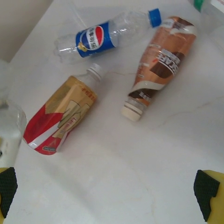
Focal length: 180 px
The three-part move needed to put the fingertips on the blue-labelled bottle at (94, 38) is 20 millimeters left, 41 millimeters up and 316 millimeters forward.
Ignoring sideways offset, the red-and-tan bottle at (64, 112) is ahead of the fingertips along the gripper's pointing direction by 199 millimeters.
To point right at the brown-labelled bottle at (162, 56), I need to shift 82 millimeters right and 26 millimeters up.
